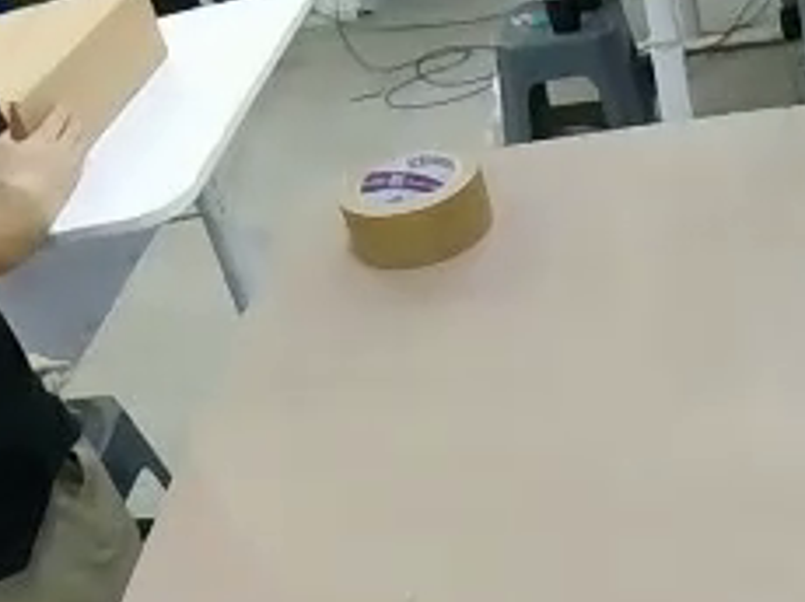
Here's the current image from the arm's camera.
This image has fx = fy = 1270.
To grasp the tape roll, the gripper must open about 10.5 centimeters.
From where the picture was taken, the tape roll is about 89.4 centimeters away.
